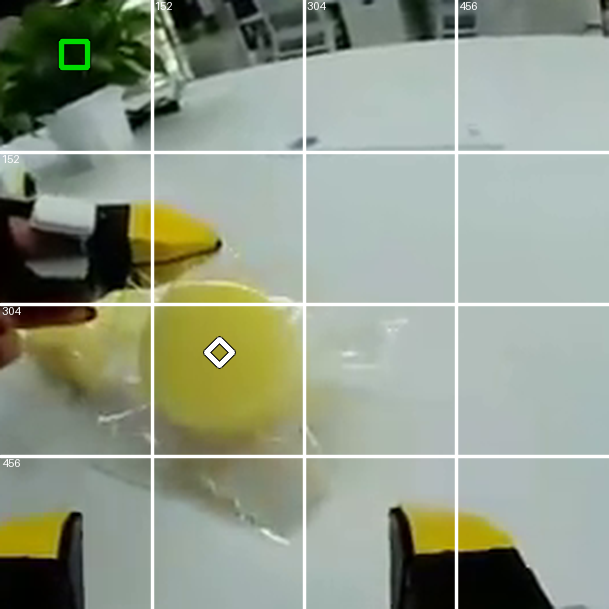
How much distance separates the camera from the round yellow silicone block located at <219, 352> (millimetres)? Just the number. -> 229
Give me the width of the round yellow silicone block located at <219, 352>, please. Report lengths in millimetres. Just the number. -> 80
